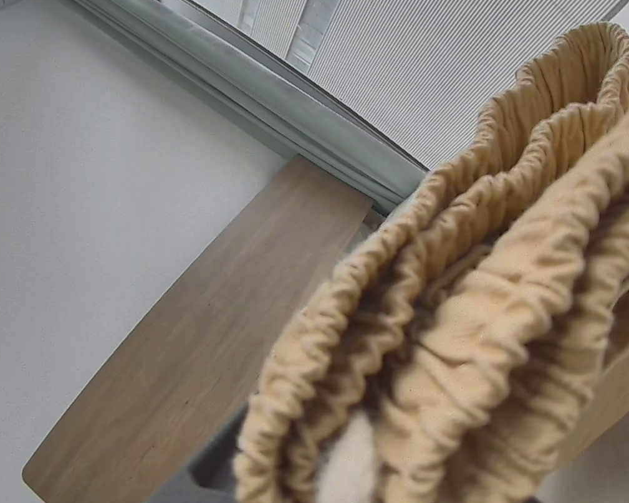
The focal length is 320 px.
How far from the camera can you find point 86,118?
1.127 metres

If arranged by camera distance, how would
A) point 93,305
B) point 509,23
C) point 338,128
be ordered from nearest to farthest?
point 509,23 → point 93,305 → point 338,128

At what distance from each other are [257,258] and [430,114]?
78.1 centimetres

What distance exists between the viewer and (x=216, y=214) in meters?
1.190

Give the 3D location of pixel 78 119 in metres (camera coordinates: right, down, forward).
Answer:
(-1.000, -0.514, 1.114)

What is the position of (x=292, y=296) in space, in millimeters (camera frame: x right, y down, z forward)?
(-76, 150, 1087)

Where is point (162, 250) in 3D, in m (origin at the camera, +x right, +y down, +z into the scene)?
(-0.525, 0.007, 1.071)

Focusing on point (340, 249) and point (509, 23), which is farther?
point (340, 249)

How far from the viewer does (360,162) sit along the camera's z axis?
3.876ft

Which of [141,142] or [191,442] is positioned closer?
[191,442]

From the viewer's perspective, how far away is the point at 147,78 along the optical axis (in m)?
1.294

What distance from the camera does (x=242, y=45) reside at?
1.152 meters

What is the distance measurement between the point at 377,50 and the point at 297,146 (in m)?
0.490

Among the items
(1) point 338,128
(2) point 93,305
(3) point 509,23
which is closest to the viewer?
(3) point 509,23

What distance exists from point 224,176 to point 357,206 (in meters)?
0.556

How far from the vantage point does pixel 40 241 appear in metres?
0.922

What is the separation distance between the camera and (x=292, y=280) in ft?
3.639

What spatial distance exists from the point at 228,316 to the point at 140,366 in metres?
0.304

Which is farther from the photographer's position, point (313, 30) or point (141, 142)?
point (141, 142)

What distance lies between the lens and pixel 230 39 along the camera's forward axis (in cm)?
114.5

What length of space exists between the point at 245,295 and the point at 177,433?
463 mm

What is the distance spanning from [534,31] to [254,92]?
38.65 inches

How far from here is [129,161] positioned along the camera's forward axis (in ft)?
3.734
